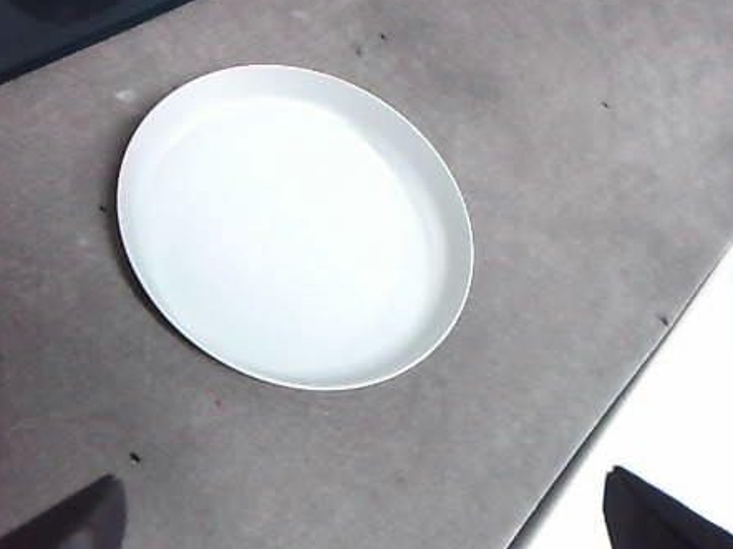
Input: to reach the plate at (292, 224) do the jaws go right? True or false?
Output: false
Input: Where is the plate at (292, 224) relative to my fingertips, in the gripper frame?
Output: left: 4.0 cm, down: 2.5 cm, forward: 28.2 cm
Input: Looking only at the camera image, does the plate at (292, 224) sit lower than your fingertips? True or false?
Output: false
